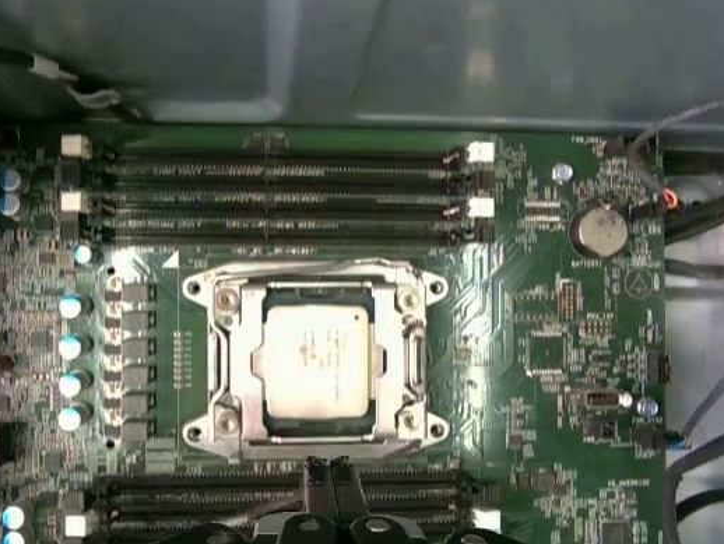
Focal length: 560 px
> If the coin battery near (597, 227) and the cpu near (317, 360) traded places in a tray, with the coin battery near (597, 227) moving to where the cpu near (317, 360) is, which way in the image would the coin battery near (597, 227) move, right or left?
a) left
b) right
a
> From the camera, which is not to the left of the other, the coin battery near (597, 227) or the cpu near (317, 360)?
a) the cpu
b) the coin battery
b
